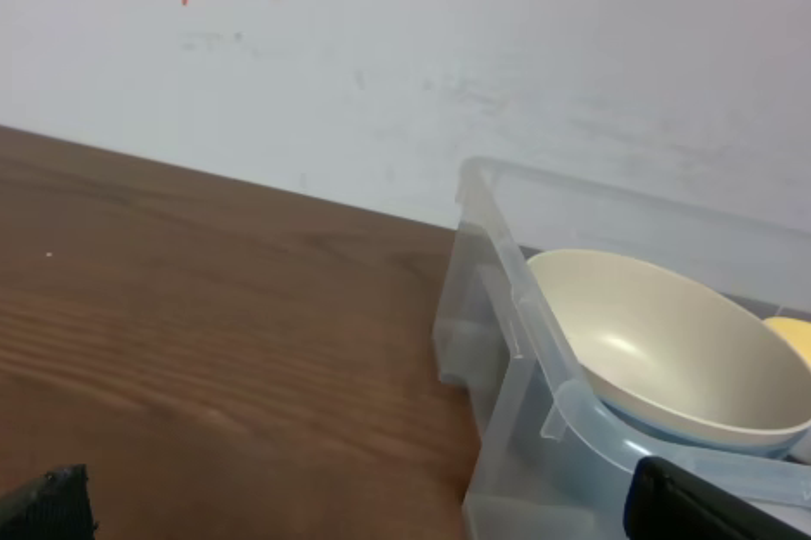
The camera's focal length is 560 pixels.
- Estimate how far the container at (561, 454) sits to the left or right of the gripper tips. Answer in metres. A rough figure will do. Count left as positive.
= -0.08
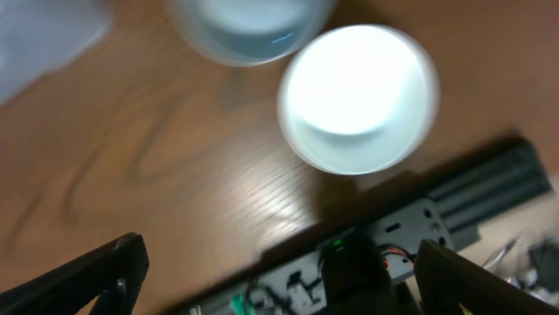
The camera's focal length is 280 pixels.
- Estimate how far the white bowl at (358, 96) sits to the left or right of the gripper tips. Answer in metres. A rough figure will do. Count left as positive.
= -0.08
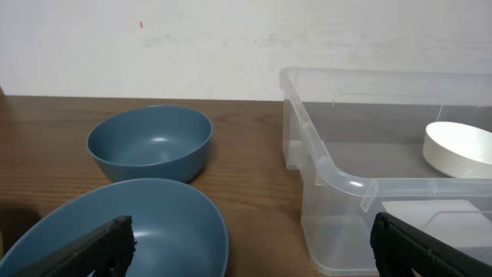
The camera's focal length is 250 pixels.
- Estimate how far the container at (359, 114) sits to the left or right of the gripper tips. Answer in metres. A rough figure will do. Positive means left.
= -0.19
